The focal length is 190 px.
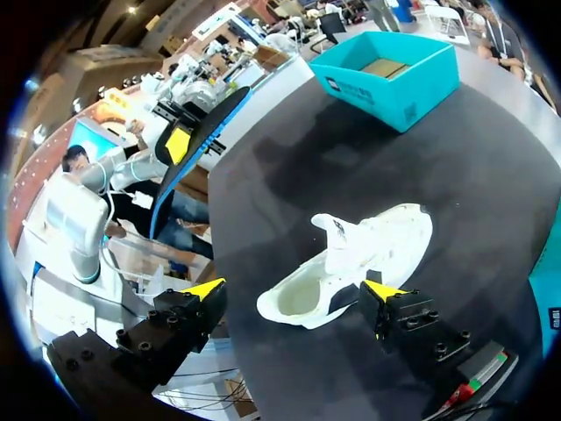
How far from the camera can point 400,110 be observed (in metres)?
0.287

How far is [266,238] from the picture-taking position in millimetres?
457

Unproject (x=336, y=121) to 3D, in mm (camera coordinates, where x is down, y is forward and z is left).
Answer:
(-272, 472, -124)

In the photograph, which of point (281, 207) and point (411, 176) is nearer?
point (411, 176)

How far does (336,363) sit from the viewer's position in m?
0.247

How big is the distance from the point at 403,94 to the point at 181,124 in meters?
0.383

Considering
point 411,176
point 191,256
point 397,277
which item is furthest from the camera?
point 191,256

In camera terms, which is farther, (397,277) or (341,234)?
(397,277)

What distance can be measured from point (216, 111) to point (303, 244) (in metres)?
0.303

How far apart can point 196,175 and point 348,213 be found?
1.877m

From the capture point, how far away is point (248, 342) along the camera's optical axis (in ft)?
1.203

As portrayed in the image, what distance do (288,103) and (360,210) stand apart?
60.1cm

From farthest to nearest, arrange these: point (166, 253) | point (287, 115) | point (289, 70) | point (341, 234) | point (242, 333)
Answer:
point (166, 253) → point (289, 70) → point (287, 115) → point (242, 333) → point (341, 234)

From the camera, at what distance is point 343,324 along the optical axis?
10.83 inches

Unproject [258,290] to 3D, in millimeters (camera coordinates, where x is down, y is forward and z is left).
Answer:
(180, 411, 84)

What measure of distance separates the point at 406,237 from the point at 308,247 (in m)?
0.203

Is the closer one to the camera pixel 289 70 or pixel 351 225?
pixel 351 225

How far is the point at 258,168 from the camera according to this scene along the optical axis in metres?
0.601

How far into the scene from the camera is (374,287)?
0.095 meters

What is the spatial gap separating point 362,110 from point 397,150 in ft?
0.609

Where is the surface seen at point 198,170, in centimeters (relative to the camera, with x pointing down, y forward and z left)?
(-48.5, 175.4, 101.5)

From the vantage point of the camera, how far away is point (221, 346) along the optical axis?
0.582 meters

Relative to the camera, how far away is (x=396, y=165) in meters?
0.323
